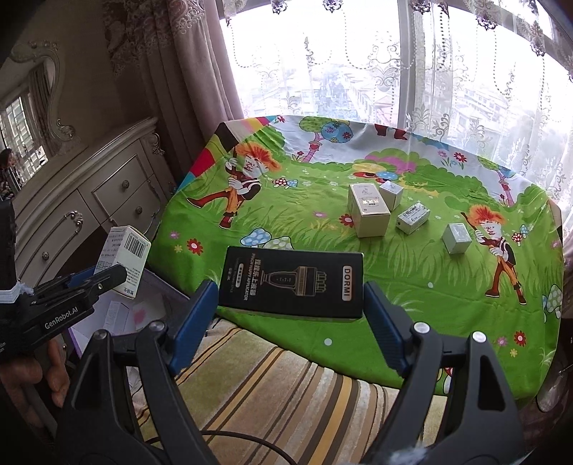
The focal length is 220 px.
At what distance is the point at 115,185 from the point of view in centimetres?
52.8

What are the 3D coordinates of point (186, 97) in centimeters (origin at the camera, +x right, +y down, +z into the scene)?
(-33.3, -40.0, 56.5)

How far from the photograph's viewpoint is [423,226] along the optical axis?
366 mm

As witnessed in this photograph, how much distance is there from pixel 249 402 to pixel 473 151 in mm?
797

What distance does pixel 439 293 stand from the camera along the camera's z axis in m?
0.265

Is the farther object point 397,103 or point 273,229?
point 397,103

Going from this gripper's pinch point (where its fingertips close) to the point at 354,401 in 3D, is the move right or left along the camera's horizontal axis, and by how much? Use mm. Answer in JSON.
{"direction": "right", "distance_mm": 62}

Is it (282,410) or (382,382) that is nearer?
(282,410)

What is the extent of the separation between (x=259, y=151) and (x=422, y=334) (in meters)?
0.563

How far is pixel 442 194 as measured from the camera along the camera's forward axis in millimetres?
431

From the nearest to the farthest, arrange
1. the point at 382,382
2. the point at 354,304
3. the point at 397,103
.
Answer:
the point at 354,304 → the point at 382,382 → the point at 397,103

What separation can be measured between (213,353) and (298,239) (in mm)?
233

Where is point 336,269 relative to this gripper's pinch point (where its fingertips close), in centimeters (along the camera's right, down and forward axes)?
(2.4, -1.1, -1.2)

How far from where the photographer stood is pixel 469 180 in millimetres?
439

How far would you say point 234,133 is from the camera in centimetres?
52.5

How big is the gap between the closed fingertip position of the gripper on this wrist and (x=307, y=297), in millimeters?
20

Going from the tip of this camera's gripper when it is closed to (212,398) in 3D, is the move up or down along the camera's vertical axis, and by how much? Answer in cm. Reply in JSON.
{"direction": "down", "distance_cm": 12.6}

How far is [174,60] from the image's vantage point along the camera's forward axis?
1.551 ft

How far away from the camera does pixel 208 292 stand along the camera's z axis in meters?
0.102

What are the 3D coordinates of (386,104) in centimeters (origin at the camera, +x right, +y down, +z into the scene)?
(31.6, -38.7, 59.9)

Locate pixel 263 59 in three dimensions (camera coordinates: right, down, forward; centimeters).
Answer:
(-9.6, -57.8, 62.3)

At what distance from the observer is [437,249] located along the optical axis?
0.323 m

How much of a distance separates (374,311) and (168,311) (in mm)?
435

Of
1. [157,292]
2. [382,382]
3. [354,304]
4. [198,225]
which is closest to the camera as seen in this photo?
[354,304]

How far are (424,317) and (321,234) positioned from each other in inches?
8.77

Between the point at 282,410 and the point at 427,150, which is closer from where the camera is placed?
the point at 282,410

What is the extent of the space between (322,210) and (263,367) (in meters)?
0.308
